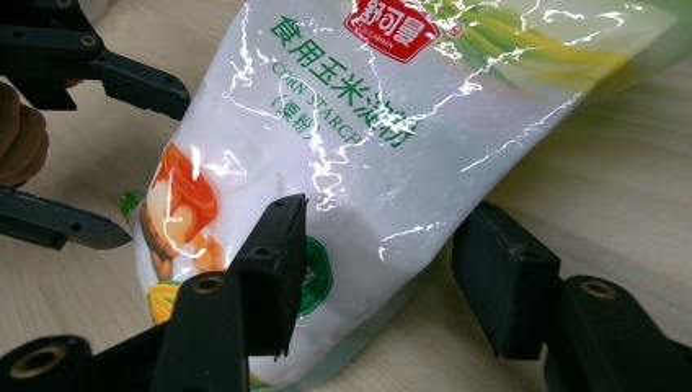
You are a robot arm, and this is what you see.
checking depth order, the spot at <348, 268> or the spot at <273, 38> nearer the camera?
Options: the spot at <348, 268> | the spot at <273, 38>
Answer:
the spot at <348, 268>
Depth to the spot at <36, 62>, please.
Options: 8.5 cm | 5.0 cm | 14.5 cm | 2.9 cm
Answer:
14.5 cm
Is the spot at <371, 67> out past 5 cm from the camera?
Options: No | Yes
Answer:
Yes
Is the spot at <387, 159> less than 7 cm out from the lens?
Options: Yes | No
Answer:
No
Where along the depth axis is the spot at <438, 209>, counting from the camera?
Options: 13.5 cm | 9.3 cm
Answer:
9.3 cm
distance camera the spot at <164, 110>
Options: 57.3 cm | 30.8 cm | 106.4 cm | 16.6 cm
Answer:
16.6 cm
